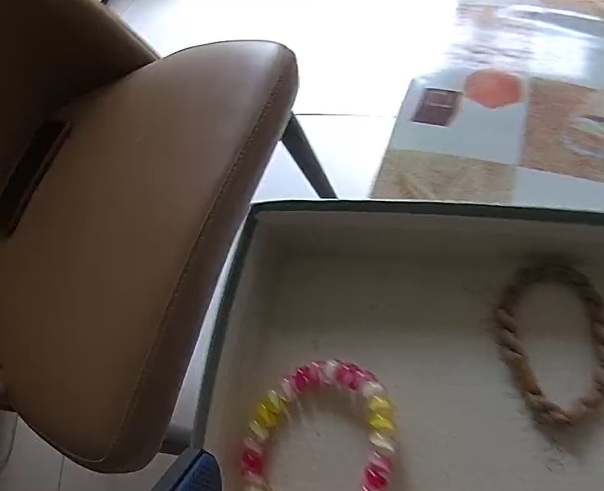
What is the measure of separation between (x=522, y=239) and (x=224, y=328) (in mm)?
118

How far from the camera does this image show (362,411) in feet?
0.555

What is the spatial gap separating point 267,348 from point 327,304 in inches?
1.22

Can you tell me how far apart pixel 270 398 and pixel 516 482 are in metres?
0.099

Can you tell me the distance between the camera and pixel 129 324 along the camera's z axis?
39.5 centimetres

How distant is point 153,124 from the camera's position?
1.660 ft

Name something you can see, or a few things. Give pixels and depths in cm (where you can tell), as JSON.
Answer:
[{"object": "pink-and-yellow bead bracelet", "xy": [317, 456]}, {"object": "brown chair", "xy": [28, 222], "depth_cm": 52.5}, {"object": "braided rope bracelet", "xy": [556, 344]}]

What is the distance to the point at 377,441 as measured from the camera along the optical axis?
148 mm

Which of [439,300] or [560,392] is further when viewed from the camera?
[439,300]

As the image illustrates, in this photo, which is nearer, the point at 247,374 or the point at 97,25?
the point at 247,374

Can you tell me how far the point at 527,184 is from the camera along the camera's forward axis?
195 mm

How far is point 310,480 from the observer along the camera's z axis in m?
0.164

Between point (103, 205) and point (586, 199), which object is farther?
point (103, 205)

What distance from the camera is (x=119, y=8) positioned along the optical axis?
71.00 inches

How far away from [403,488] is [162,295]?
298 millimetres

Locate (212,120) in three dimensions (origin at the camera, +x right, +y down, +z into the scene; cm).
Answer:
(-9.7, -13.1, 47.8)

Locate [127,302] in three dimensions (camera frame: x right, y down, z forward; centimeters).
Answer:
(-15.9, 4.5, 40.6)

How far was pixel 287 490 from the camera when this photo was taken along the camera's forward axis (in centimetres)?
16.6
